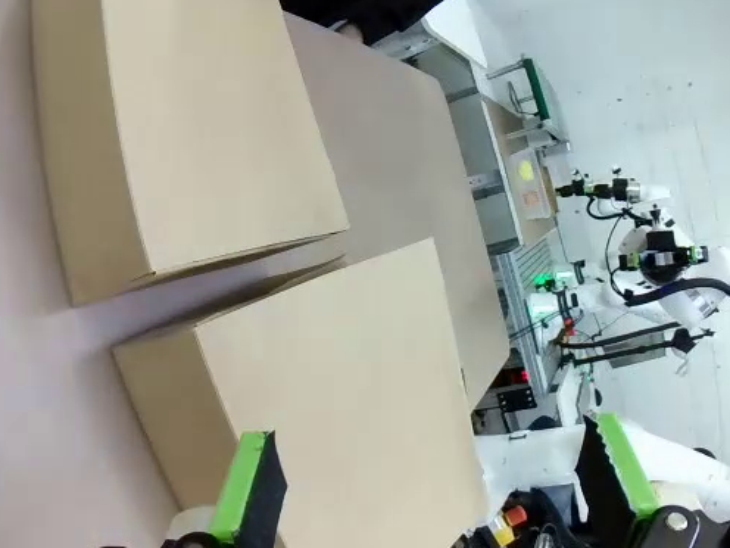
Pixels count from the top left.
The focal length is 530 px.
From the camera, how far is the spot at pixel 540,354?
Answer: 199.1cm.
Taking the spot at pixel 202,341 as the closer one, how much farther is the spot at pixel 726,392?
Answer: 260.6cm.
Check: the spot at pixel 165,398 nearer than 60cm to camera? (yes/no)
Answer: Yes.
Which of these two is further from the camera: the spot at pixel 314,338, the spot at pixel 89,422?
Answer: The spot at pixel 314,338.
